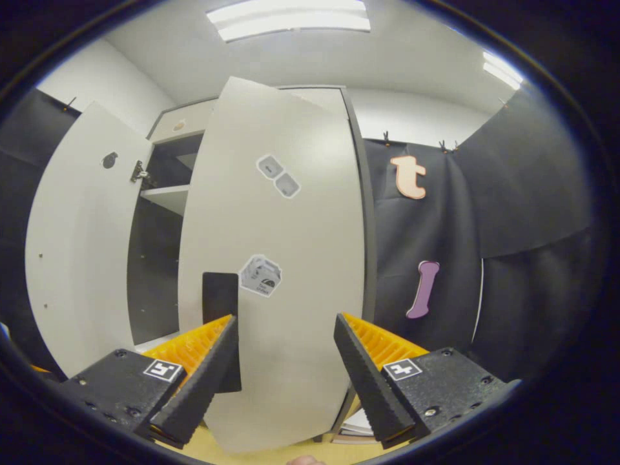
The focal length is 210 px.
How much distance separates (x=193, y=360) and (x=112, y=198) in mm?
437

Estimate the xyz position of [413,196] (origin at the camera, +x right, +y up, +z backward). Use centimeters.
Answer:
(49.1, 19.3, -87.3)

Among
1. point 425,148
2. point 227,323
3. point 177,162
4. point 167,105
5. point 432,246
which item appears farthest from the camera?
point 167,105

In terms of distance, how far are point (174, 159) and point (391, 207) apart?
865mm

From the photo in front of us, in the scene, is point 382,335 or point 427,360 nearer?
point 427,360

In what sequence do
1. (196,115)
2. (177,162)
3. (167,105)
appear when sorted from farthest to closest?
1. (167,105)
2. (177,162)
3. (196,115)

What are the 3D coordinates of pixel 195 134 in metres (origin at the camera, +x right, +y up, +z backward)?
(-0.262, 0.269, -0.384)

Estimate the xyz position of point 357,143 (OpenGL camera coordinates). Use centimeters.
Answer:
(9.8, 19.7, -36.4)

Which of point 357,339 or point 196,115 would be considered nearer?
point 357,339

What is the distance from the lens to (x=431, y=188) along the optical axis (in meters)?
0.876

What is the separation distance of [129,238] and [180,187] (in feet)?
0.625

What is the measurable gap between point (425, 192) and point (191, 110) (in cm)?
100.4

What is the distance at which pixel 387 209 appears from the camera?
870 mm

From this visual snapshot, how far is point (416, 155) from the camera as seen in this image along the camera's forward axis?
3.078 ft

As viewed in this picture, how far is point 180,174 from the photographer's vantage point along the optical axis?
0.534 metres

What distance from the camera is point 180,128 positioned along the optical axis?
0.381m

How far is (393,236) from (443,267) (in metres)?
0.304

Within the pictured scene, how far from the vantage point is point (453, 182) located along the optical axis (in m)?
0.864

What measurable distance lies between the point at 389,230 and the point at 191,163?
2.673 ft

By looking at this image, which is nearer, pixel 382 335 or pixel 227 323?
pixel 382 335

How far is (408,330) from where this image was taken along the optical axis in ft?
2.526

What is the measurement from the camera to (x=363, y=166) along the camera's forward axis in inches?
13.74

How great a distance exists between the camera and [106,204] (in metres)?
0.263
